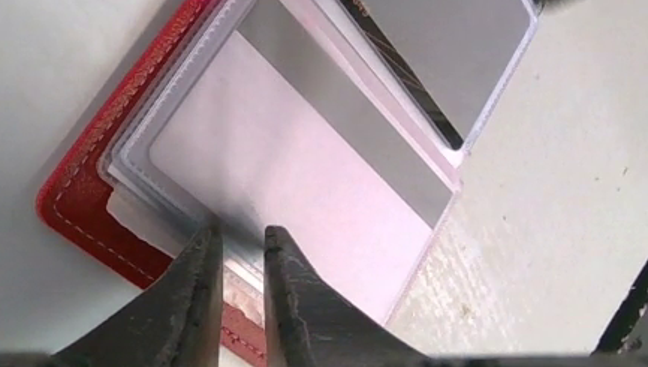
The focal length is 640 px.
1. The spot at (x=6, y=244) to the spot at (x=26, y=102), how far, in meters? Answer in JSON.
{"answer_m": 0.029}
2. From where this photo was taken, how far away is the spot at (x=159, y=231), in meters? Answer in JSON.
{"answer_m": 0.138}
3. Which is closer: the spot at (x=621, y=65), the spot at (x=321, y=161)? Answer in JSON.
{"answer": "spot at (x=321, y=161)"}
